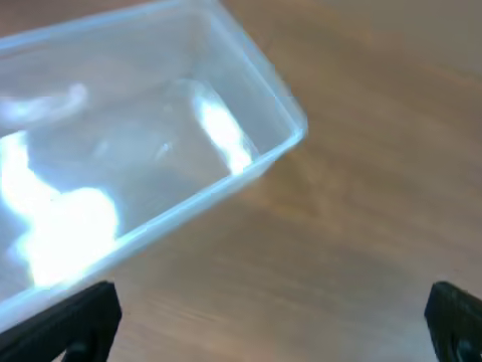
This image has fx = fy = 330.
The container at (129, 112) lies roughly 33.7 cm from the fingertips.
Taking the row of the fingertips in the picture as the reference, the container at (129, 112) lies above it.
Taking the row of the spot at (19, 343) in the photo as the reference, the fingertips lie above it.
